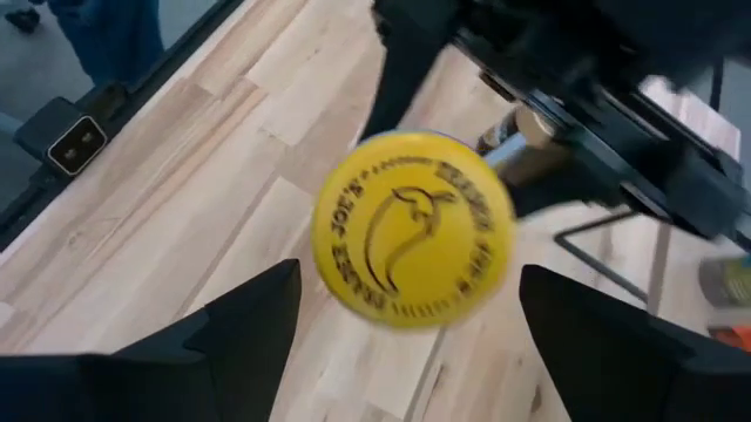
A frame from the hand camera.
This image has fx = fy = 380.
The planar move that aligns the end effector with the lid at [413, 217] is two millimetres to the left and twenty-five millimetres up.
